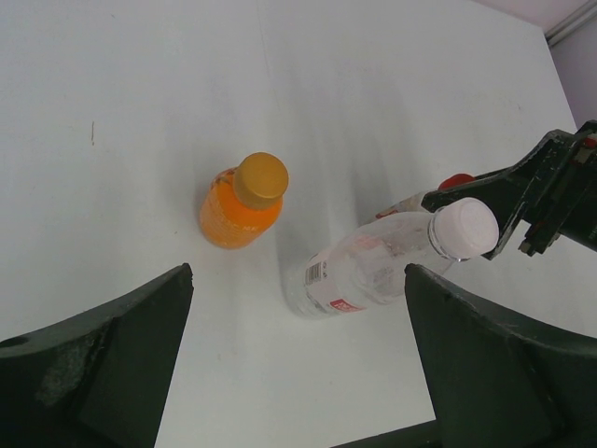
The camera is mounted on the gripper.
[request] In standard image pixel coordinates, would the check x(the bottle near column 241, row 207) < x(the red cap near column 457, row 179) pass?
a) yes
b) no
[reply] a) yes
[request] When the red cap near column 457, row 179 is spotted before the bottle near column 241, row 207 during a straight side-to-side glance across the photo, toward which side, right or left, is the glance moving?
a) right
b) left
[reply] b) left
